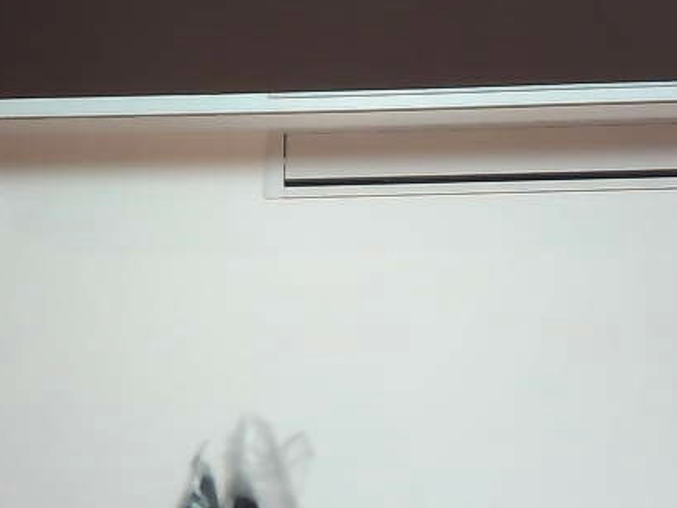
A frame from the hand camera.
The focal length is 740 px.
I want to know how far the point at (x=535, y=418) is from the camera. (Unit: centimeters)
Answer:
around 32.9 centimeters
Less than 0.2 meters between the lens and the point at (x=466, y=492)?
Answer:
no
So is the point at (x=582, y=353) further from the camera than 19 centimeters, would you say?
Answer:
yes
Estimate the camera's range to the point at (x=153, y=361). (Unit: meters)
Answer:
around 0.358 meters
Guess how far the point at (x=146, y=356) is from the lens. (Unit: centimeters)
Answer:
around 36.0 centimeters
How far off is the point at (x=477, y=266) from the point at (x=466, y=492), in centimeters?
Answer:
around 15.8 centimeters
